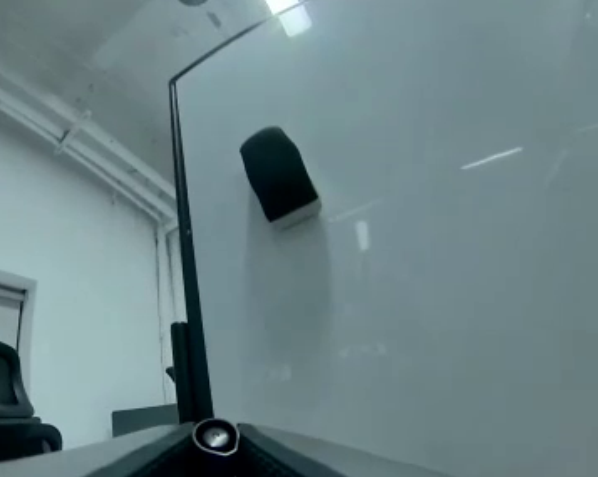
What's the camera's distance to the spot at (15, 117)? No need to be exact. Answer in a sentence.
Along the camera's viewing axis, the spot at (15, 117) is 102 centimeters out.
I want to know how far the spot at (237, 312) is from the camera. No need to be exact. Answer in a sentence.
The distance between the lens and the spot at (237, 312) is 24 centimeters.
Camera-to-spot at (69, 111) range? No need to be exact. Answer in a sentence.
The spot at (69, 111) has a depth from the camera of 126 centimeters.
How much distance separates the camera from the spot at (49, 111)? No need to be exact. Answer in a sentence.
Measured from the camera, the spot at (49, 111) is 121 centimeters away.
